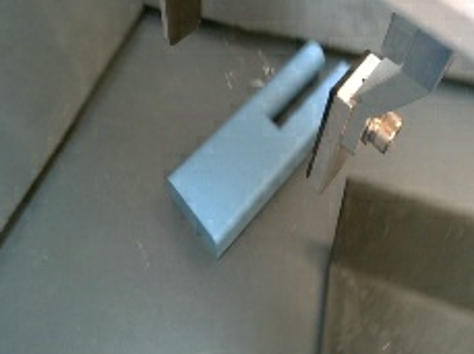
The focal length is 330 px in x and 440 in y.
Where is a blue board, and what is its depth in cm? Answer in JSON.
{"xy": [228, 179], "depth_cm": 20.9}
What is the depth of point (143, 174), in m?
0.238
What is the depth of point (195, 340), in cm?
18.3
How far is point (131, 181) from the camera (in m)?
0.236
